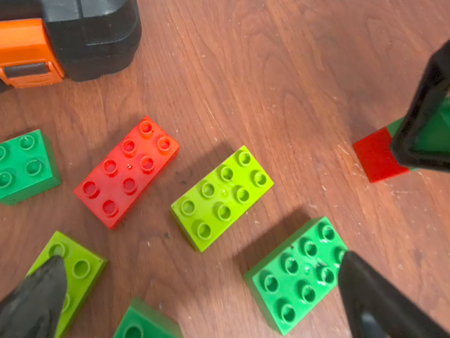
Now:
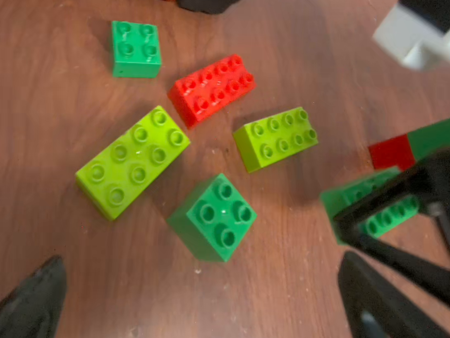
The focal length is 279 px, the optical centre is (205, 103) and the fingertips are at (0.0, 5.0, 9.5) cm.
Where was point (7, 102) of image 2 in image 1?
out of view
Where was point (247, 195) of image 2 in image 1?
[201, 283]
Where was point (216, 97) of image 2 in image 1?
[129, 186]
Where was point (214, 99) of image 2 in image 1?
[127, 190]
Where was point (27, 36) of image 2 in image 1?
out of view
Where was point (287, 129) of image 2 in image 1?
[227, 187]
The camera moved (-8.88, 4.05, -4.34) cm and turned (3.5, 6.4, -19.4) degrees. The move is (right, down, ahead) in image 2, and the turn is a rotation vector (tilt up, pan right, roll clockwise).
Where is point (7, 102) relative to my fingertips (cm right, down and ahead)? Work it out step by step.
Match in image 1: out of view, so can't triangulate
Estimated depth ~ 16.8 cm
Right of the camera = (x - centre x) * depth / focal length = (7 - 205) * 16.8 / 279 = -11.9 cm
Down from the camera = (y - centre y) * depth / focal length = (102 - 103) * 16.8 / 279 = -0.1 cm
Offset = (right, down, depth) - fingertips = (-11.9, -0.1, 16.8) - (0.0, 5.0, 9.5) = (-11.9, -5.1, 7.3) cm
Between the fingers? no
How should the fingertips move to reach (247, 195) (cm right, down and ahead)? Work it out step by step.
Match in image 1: (201, 283)
Lens distortion: small
With the camera's turn undone = (201, 283) rotated by (-3.5, -6.4, 19.4) degrees = (103, 294)
Parallax in x = 103 - 247 = -144 px
Pixels from centre = 103 - 205 = -102 px
Depth = (focal length * move right - pixels from centre * move ahead) / parallax = (279 * (-8.88) - (-102) * (-4.34)) / (-144) = (-2477.52 - 442.68) / (-144) = -2920.2 / (-144) = 20.3 cm
Right of the camera ~ 3.0 cm
Down from the camera ~ 6.2 cm
Offset = (right, down, depth) - fingertips = (3.0, 6.2, 20.3) - (0.0, 5.0, 9.5) = (3.0, 1.2, 10.8) cm
Between the fingers? no
